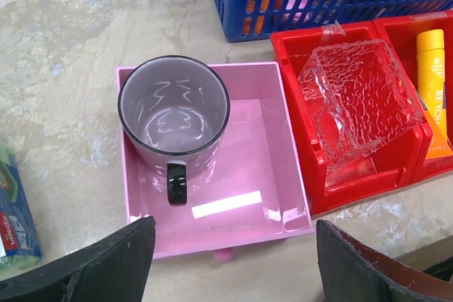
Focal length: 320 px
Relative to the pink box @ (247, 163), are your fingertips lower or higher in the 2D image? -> lower
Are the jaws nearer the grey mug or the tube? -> the grey mug
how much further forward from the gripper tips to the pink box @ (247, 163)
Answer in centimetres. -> 15.7 centimeters
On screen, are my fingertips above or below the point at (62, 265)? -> above
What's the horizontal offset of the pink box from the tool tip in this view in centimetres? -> right by 0.4 centimeters
